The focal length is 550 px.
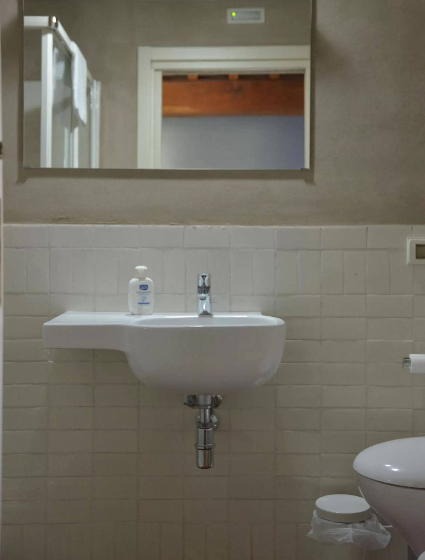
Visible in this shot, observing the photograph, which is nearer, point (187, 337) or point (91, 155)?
point (187, 337)

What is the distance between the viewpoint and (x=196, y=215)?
173cm

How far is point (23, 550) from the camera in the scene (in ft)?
5.57

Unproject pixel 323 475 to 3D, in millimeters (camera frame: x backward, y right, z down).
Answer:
(-1710, 344, 607)

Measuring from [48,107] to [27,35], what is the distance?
0.24 metres

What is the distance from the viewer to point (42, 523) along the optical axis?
5.57ft

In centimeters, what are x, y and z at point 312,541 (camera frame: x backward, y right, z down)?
(-170, 31, 80)

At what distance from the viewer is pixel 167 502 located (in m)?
1.71

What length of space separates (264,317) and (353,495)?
62cm

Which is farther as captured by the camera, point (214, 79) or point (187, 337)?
point (214, 79)

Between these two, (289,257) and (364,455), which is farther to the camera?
(289,257)

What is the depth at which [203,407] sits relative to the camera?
157 centimetres

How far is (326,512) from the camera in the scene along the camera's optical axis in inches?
60.3

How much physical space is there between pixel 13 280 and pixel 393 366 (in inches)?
47.5

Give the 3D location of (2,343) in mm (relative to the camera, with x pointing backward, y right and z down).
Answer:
(-967, -368, 111)

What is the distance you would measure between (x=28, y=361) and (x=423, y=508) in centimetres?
117

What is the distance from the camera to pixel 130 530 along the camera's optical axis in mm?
1703

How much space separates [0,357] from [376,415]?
1.17 metres

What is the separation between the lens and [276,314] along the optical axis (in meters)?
1.71

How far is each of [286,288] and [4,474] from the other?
3.39 ft

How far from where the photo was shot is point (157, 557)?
5.60ft
